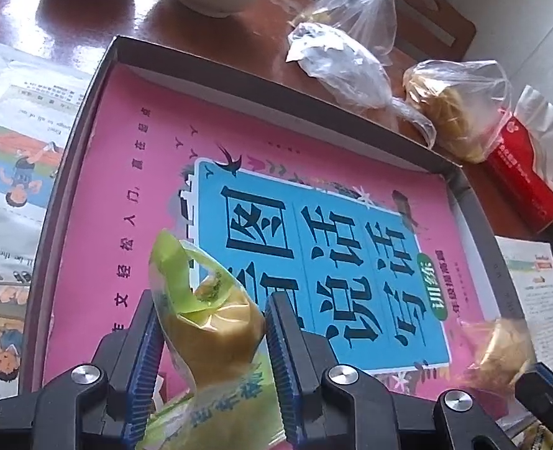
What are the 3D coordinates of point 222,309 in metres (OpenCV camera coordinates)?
(-0.014, 0.023, 0.102)

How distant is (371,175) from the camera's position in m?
0.284

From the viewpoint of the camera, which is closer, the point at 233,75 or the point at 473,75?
the point at 233,75

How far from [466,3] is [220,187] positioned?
1406mm

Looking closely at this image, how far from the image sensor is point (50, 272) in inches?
4.50

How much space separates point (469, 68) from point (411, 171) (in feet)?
0.800

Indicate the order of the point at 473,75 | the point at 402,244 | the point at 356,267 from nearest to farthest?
1. the point at 356,267
2. the point at 402,244
3. the point at 473,75

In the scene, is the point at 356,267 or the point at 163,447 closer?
the point at 163,447

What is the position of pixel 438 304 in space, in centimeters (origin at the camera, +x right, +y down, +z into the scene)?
(11.2, 5.4, 24.3)

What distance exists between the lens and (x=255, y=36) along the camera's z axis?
0.371 m

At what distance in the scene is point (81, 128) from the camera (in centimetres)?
14.6

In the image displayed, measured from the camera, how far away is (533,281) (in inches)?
15.15

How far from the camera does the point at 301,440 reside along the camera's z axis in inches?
2.58

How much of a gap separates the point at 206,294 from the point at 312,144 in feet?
0.596

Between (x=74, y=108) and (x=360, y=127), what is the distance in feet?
0.647

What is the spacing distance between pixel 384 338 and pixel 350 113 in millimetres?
155

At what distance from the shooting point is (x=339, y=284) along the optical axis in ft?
0.669

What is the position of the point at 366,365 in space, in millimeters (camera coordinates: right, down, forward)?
(47, 71, 183)

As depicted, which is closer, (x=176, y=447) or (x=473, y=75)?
(x=176, y=447)

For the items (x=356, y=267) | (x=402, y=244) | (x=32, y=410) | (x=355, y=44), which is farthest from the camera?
(x=355, y=44)

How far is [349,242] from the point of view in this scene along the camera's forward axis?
227 mm

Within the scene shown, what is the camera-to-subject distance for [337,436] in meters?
0.067
